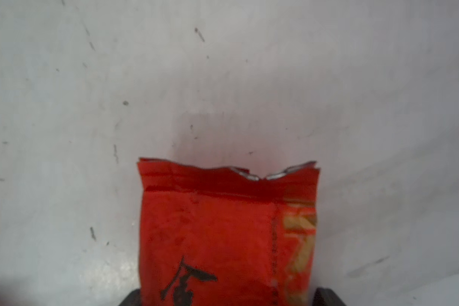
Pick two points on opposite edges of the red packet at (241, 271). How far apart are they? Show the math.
True size ≈ 5.1 cm
Edge pixels: (139, 271), (310, 271)
Apparent size = 310 - 139 = 171 px
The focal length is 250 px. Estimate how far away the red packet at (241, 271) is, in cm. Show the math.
Depth = focal length × true size / apparent size = 250 × 5.1 / 171 = 7.5 cm
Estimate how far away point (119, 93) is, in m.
0.09
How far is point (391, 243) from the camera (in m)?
0.09
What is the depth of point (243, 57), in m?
0.09
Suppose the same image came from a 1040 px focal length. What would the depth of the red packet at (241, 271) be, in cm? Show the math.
Depth = focal length × true size / apparent size = 1040 × 5.1 / 171 = 31.0 cm
